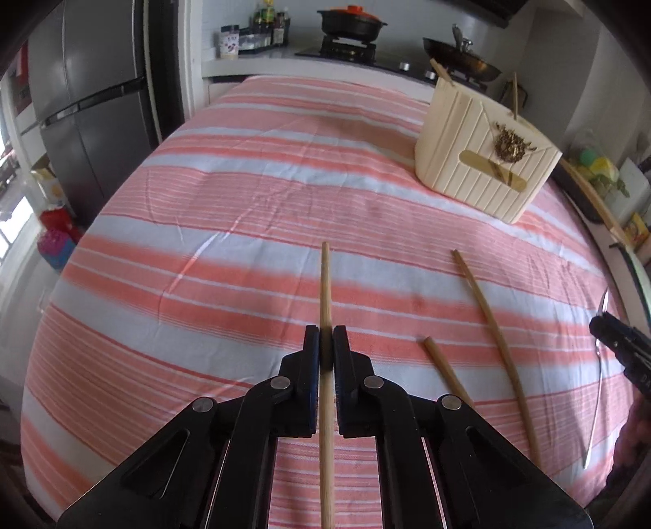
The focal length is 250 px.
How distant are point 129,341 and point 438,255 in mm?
252

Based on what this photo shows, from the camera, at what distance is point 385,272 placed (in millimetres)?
187

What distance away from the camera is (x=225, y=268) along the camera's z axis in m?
0.170

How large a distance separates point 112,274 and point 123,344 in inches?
2.53

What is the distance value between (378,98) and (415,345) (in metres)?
0.551

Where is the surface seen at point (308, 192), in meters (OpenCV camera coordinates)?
(-0.014, -0.073, 0.229)

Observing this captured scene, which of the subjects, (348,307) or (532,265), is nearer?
(348,307)

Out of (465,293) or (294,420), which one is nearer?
(294,420)

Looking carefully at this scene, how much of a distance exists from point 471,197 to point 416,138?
16.7 centimetres

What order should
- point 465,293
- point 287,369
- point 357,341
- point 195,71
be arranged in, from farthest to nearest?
point 195,71 → point 465,293 → point 357,341 → point 287,369

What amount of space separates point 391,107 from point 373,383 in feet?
1.799

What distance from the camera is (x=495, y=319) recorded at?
0.571 feet

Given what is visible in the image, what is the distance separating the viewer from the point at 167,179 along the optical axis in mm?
221

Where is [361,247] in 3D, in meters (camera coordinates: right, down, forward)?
(0.030, -0.018, 0.198)

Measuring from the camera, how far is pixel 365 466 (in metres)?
0.107

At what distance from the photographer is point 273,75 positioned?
50.4 centimetres

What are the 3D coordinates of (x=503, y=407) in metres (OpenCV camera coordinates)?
(0.134, 0.103, 0.130)

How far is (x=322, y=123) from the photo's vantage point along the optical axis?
328 millimetres

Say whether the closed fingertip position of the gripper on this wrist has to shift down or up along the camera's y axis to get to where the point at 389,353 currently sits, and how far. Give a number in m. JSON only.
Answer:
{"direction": "down", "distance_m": 0.019}

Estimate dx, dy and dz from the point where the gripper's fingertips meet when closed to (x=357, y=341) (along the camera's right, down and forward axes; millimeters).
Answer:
(22, 11, 22)

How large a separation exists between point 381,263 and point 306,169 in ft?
0.433

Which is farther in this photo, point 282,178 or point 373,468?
point 282,178

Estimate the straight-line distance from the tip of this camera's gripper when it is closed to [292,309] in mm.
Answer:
36

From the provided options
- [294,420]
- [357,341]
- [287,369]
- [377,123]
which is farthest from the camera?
[377,123]

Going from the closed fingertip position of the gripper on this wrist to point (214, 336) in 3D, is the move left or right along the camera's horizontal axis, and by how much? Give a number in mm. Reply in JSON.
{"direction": "left", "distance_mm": 67}

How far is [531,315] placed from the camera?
18.2 centimetres

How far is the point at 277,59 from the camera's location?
474 millimetres
